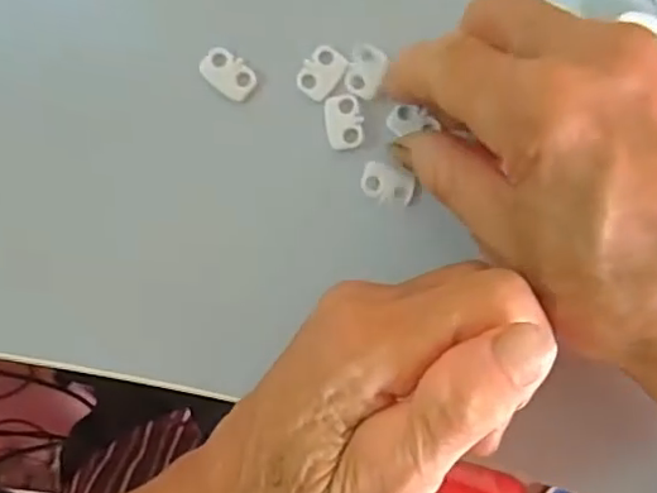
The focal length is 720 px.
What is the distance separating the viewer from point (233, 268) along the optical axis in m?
0.339

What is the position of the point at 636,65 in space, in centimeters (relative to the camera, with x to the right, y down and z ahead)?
(7.5, -4.4, 17.6)

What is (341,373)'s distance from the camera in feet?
0.569

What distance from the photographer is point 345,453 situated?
17.3 cm

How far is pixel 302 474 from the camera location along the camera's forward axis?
17.3cm

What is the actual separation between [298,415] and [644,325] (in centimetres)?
9.0

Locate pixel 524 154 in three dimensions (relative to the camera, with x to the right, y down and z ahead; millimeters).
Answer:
(49, -22, 179)

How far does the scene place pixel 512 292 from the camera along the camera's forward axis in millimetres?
181

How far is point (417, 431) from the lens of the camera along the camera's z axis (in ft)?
0.552

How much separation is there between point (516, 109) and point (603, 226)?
0.036 meters

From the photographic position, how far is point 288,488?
0.176m

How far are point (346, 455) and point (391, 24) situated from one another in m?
0.166

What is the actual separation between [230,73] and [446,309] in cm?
12.4

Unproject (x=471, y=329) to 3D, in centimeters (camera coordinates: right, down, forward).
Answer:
(3.6, 2.1, 17.6)

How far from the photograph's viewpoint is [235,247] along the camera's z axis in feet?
1.102

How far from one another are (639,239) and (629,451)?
0.119 m

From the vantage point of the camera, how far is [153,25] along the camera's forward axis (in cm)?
29.9
